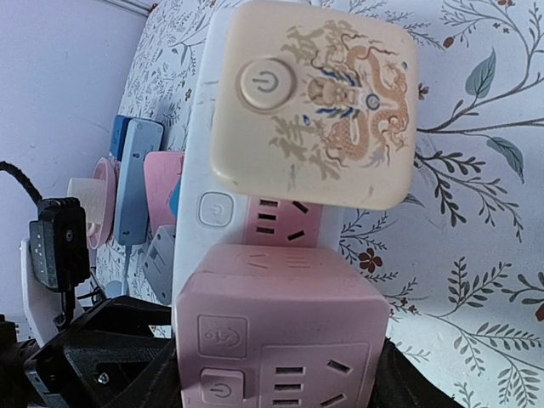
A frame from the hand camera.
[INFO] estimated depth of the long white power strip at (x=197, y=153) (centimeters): 13
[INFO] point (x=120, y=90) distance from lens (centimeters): 66
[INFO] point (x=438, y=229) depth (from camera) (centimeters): 13
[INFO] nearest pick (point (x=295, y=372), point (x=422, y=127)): point (x=295, y=372)
